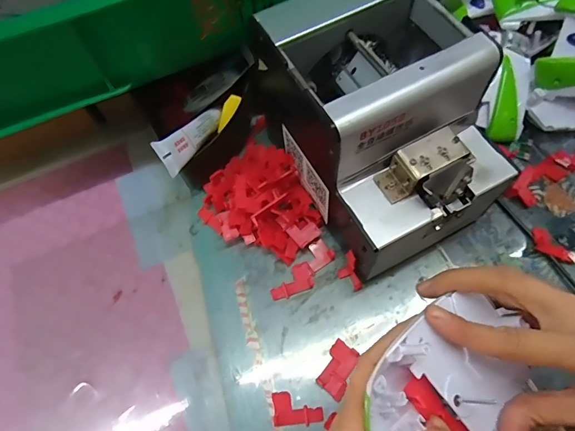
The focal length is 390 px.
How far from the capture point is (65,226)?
1.230 ft

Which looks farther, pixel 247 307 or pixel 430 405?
pixel 247 307

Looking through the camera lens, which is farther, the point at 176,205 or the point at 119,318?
the point at 176,205

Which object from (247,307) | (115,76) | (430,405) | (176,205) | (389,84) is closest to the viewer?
(430,405)

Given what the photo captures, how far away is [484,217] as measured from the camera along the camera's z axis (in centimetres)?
35.6

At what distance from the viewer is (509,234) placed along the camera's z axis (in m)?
0.346

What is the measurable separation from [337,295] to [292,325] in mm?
46

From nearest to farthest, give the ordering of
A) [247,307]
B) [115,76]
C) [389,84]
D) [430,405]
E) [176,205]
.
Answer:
[430,405], [389,84], [115,76], [247,307], [176,205]

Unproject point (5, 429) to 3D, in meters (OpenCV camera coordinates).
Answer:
(-0.218, 0.166, 0.303)

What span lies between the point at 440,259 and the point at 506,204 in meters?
0.085

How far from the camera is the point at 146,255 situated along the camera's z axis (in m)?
0.360

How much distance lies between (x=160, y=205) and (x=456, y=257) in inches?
10.91

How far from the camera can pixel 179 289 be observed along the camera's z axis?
1.124ft

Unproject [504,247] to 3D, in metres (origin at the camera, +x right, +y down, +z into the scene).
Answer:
(0.190, 0.028, 0.342)

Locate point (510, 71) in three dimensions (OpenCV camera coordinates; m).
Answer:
(0.211, -0.137, 0.372)

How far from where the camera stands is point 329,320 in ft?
1.062

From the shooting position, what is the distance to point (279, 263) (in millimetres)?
347

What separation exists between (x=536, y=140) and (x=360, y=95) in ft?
0.813

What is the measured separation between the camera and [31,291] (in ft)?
1.142

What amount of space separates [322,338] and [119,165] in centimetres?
26.4

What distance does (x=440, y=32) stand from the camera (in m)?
0.281

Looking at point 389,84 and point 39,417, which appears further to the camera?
point 39,417

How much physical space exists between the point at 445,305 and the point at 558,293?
5.4 centimetres
